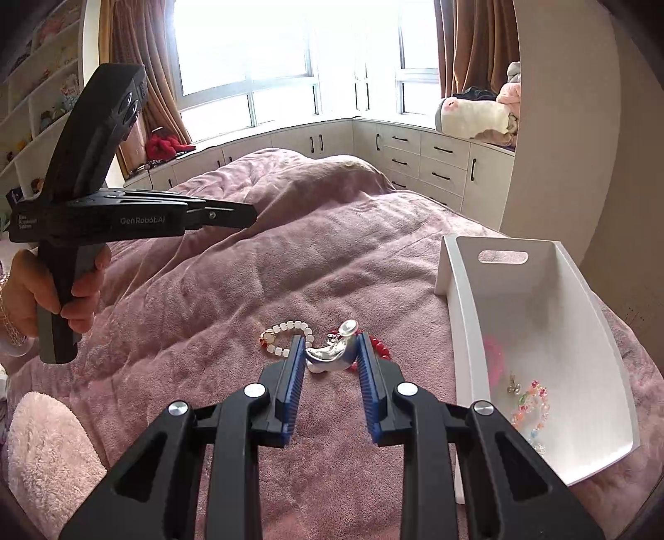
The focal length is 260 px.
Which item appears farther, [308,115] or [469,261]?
[308,115]

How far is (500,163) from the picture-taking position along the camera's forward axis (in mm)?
972

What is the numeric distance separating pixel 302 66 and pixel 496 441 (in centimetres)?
274.8

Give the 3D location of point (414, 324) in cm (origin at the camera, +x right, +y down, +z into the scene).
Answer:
(10.6, 6.1, 31.2)

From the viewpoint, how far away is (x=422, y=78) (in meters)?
1.580

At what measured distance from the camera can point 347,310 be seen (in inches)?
13.81

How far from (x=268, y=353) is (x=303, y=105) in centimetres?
255.2

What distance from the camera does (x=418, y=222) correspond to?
48.9 centimetres

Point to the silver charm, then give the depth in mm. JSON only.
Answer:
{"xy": [332, 353], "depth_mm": 120}

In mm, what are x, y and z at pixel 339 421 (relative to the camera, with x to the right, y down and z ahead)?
(8, 150, 235)

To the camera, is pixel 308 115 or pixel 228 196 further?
pixel 308 115

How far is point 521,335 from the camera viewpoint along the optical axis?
266 millimetres

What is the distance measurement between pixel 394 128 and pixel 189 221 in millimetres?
1732

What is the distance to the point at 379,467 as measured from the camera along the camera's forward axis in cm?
18.8

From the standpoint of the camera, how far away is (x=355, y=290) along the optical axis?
0.378 metres

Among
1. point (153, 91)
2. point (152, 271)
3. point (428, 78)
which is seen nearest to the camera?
point (152, 271)

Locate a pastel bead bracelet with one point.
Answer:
(530, 405)

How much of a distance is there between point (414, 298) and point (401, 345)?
0.079 m

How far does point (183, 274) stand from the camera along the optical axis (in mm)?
406
